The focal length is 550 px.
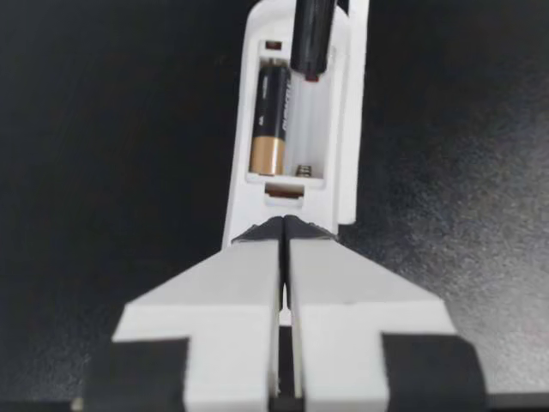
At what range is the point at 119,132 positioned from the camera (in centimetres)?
24.1

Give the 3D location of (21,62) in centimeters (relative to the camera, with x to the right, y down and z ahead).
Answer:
(-12.2, -6.3, 24.5)

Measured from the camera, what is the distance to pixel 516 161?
0.795 ft

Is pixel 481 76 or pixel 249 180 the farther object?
pixel 481 76

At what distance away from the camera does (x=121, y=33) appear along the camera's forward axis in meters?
0.248

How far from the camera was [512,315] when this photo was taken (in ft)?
0.759

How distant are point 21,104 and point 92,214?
60mm

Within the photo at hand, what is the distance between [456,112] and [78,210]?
17.2 cm

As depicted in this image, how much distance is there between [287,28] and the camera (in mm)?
229

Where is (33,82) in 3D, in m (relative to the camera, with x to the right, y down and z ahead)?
(-0.115, -0.054, 0.244)

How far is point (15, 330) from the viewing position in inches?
8.91

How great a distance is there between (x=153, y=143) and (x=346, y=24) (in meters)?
0.099

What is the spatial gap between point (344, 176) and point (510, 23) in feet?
0.352

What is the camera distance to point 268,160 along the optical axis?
219 mm

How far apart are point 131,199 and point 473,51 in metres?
0.168

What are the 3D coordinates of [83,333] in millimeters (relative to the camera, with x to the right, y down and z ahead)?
(-86, 54, 226)

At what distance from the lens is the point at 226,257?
3.54 inches

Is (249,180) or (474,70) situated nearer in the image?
(249,180)

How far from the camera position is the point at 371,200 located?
0.239 metres

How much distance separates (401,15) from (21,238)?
0.642 ft
